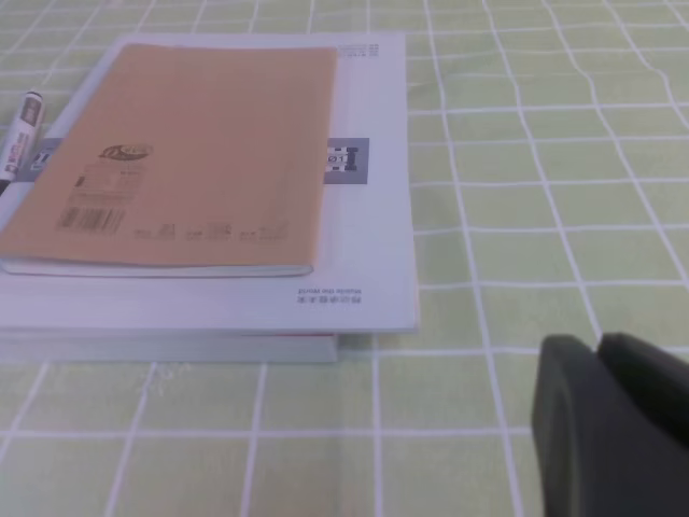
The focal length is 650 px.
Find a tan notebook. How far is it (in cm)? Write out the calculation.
Position in the image: (187, 169)
Opposite edges: (52, 159), (323, 163)
Size in the image = √((323 − 52)² + (163 − 159)²) = 271 px
Actual size ≈ 13.9 cm
Depth = focal length × actual size ÷ size in the image = 650 × 13.9 ÷ 271 = 33.3 cm
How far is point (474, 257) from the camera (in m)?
0.31
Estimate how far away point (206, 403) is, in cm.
26.0
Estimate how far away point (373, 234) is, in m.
0.30
